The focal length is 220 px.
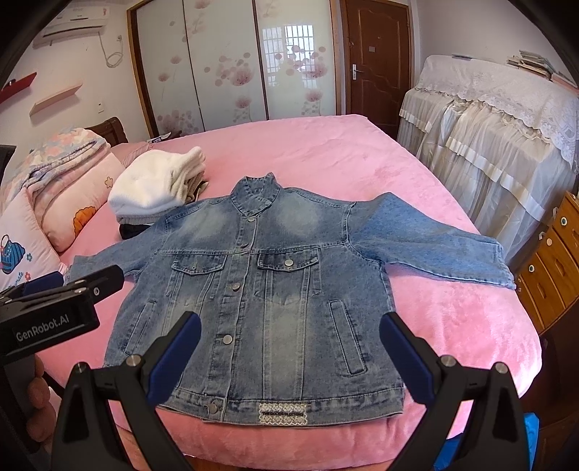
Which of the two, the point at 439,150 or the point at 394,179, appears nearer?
the point at 394,179

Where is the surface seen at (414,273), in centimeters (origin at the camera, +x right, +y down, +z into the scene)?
(24.3, 4.8, 38.5)

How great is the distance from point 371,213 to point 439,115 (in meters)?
1.24

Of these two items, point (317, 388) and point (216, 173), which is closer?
point (317, 388)

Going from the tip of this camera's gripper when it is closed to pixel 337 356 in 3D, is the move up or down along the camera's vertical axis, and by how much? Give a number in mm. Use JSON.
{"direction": "down", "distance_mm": 121}

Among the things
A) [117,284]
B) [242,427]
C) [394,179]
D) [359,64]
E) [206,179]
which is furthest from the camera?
[359,64]

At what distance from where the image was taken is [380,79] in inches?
79.25

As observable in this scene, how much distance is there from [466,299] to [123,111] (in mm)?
2712

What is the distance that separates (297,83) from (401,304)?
217.0 cm

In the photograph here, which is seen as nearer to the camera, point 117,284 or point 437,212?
point 117,284

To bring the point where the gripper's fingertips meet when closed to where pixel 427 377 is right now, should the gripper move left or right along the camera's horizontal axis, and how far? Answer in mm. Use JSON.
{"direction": "right", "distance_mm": 50}

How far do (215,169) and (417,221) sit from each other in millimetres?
773

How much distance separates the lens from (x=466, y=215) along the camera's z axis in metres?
0.50

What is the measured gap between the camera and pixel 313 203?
566 mm

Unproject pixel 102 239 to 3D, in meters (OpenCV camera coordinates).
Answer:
(-0.678, -0.033, 0.586)

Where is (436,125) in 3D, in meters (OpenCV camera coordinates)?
(0.964, -0.808, 1.052)

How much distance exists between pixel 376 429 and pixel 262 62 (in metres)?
2.44

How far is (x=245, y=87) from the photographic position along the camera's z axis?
1.72 meters

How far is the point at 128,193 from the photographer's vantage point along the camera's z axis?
504mm

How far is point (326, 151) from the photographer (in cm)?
84.9

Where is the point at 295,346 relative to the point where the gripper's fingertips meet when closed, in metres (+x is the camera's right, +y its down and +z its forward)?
(0.007, 0.110, 0.182)

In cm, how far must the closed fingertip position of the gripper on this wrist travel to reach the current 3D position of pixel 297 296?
25.2

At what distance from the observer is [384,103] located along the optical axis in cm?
224.5

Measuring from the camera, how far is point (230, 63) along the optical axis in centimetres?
152.0

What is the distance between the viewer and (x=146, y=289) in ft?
1.33

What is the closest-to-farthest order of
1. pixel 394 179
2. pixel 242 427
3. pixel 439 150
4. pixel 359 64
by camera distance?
pixel 242 427, pixel 394 179, pixel 439 150, pixel 359 64

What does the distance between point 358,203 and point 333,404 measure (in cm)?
46.3
